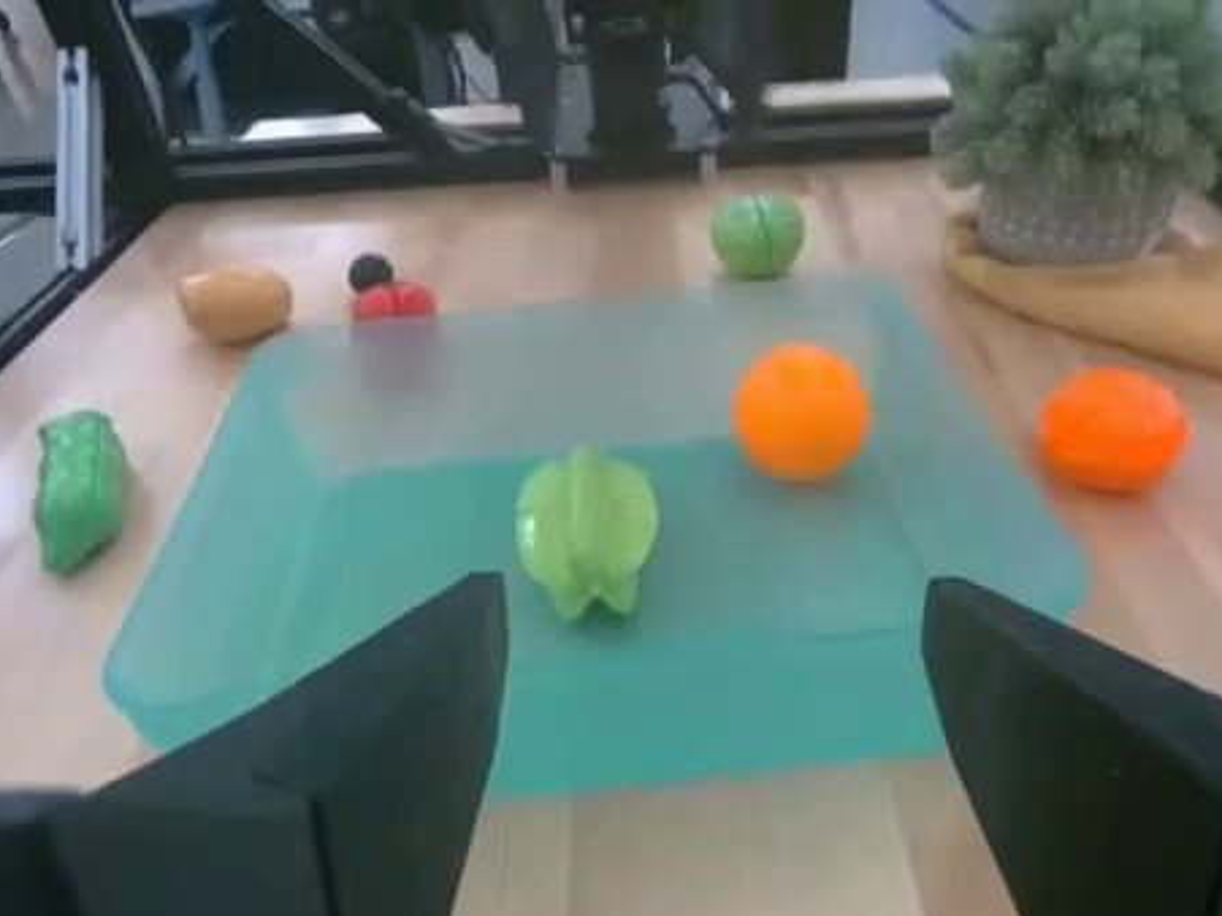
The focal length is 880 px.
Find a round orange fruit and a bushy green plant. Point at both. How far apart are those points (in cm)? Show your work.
Round orange fruit: at (800, 402), depth ~ 33.4 cm
Bushy green plant: at (1109, 98), depth ~ 38.1 cm
Offset in the image plane ~ 19.9 cm
Depth offset = 38.1 - 33.4 = 4.7 cm
Total distance = sqrt(offset in the image plane**2 + depth offset**2) = sqrt(19.9**2 + 4.7**2) = 20.4 cm
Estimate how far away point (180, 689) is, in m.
0.24
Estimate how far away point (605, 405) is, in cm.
37.8
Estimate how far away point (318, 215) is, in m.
0.61
